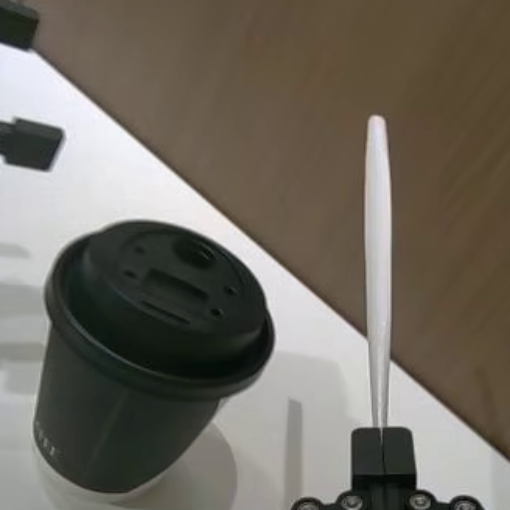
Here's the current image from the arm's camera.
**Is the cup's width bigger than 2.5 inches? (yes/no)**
Yes

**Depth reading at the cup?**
8.4 inches.

